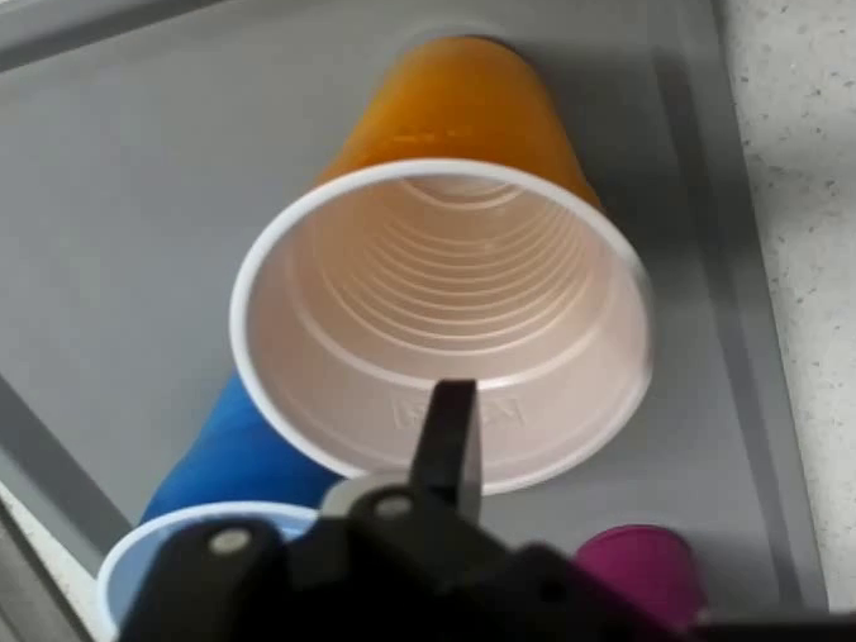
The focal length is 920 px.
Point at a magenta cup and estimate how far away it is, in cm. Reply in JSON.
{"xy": [632, 556], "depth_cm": 40.5}
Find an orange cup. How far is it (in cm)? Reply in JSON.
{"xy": [447, 269], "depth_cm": 27.7}
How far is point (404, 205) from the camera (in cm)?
28.6
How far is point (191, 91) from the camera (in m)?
0.29
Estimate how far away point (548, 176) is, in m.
0.18
